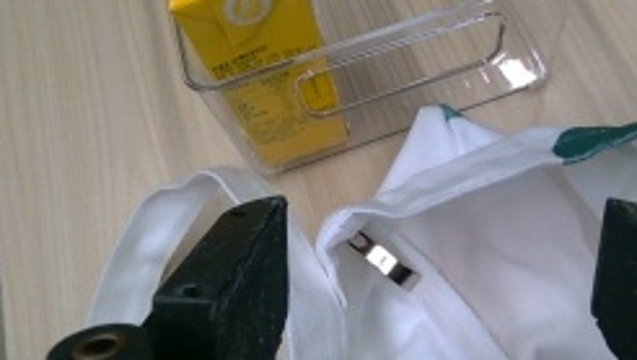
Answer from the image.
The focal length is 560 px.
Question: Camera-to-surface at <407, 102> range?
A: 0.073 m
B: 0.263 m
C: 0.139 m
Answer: B: 0.263 m

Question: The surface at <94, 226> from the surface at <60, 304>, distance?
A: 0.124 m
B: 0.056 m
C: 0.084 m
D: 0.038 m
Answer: D: 0.038 m

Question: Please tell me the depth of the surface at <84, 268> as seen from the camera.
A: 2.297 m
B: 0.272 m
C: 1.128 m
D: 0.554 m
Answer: B: 0.272 m

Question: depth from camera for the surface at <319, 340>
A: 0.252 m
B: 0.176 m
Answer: B: 0.176 m

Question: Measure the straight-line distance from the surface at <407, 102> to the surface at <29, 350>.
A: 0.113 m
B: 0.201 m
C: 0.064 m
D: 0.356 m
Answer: B: 0.201 m

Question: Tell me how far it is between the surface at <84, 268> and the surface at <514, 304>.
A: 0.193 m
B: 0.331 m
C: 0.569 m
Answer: A: 0.193 m

